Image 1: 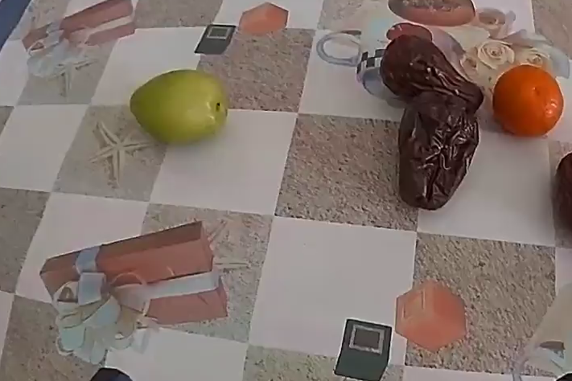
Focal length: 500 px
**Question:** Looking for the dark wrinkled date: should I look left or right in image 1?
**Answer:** Right

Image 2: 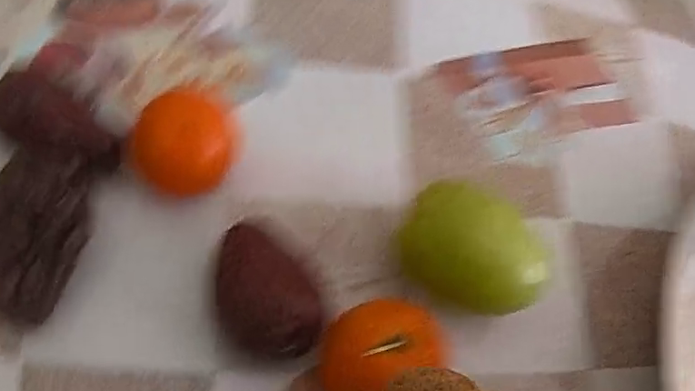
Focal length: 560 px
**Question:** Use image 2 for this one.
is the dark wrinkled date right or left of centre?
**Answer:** Left

